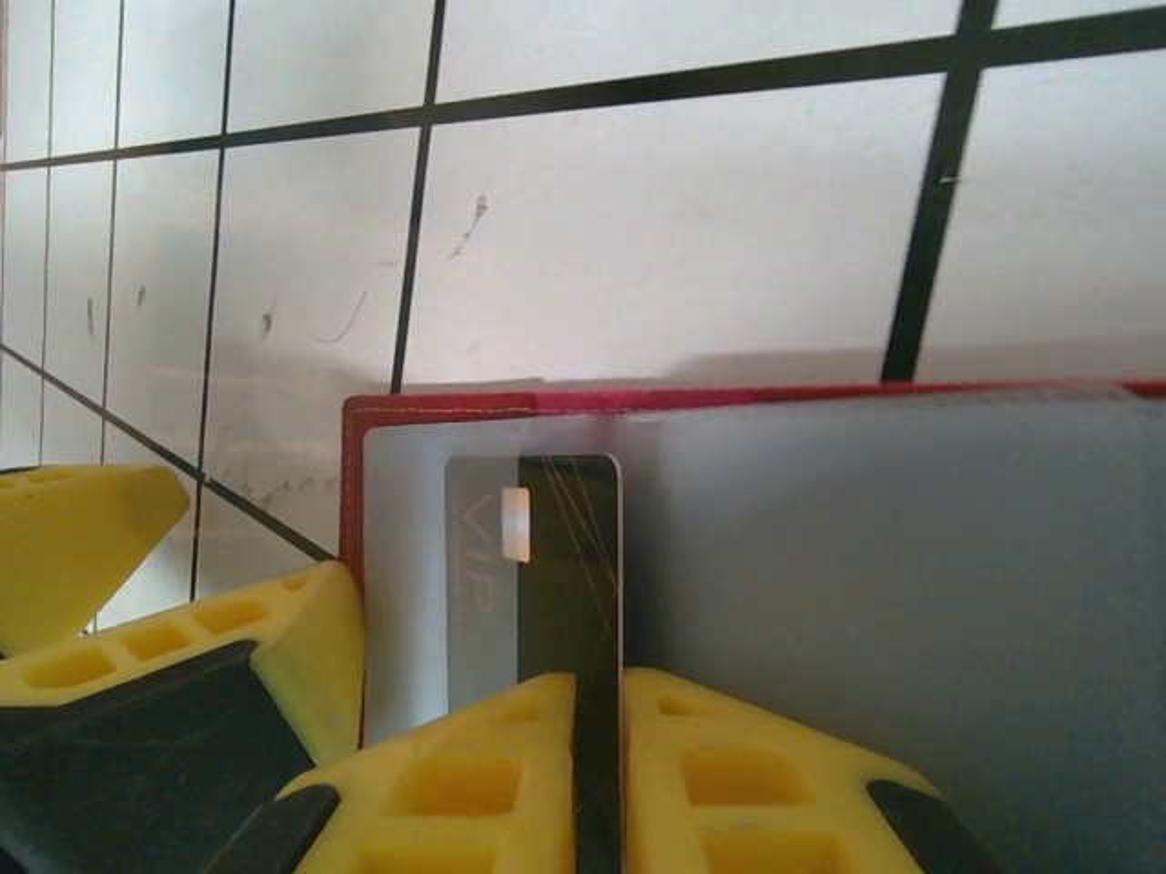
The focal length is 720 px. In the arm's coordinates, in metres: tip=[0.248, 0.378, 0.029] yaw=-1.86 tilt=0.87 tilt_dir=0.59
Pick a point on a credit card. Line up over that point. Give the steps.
Credit card: pixel (569, 567)
Spot straight below the gripper: (675, 681)
Offset right in the picture ~ -0.008 m
Offset up in the picture ~ 0.017 m
Picture right, in the arm's axes = (cos(yaw), sin(yaw)) = (cos(-1.86), sin(-1.86)) = (-0.285, -0.958)
Picture up, in the arm's axes = (-sin(yaw), cos(yaw)) = (0.958, -0.285)
Move = offset right * picture right + offset up * picture up = -0.008 * (-0.285, -0.958) + 0.017 * (0.958, -0.285) = (0.019, 0.003) m
Goal = tip + move = (0.248, 0.378) + (0.019, 0.003) = (0.267, 0.381) m
Length of the move = sqrt(0.019**2 + 0.003**2) = 0.019 m
Already lined up (within 0.02 m)? 0.019 < 0.02, so yes
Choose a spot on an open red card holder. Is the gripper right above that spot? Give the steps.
Open red card holder: pixel (857, 583)
Spot straight below the gripper: (675, 681)
Offset right in the picture ~ 0.031 m
Offset up in the picture ~ 0.018 m
Picture right, in the arm's axes = (cos(yaw), sin(yaw)) = (cos(-1.86), sin(-1.86)) = (-0.285, -0.958)
Picture up, in the arm's axes = (-sin(yaw), cos(yaw)) = (0.958, -0.285)
Move = offset right * picture right + offset up * picture up = 0.031 * (-0.285, -0.958) + 0.018 * (0.958, -0.285) = (0.008, -0.035) m
Goal = tip + move = (0.248, 0.378) + (0.008, -0.035) = (0.256, 0.343) m
Length of the move = sqrt(0.008**2 + (-0.035)**2) = 0.036 m
Lined up (within 0.02 m)? 0.036 >= 0.02, so no
